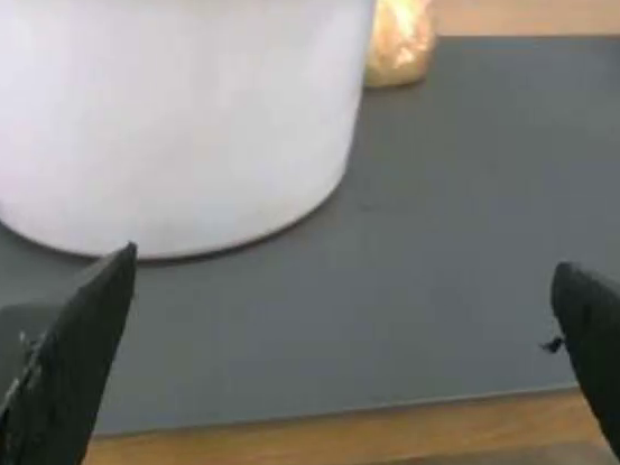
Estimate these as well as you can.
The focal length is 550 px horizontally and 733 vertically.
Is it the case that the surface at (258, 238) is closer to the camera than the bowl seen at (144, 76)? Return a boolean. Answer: False
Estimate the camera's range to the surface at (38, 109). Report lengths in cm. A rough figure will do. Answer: The range from the camera to the surface at (38, 109) is 20 centimeters.
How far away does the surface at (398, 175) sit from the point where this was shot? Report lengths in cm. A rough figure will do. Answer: The depth of the surface at (398, 175) is 30 centimeters.
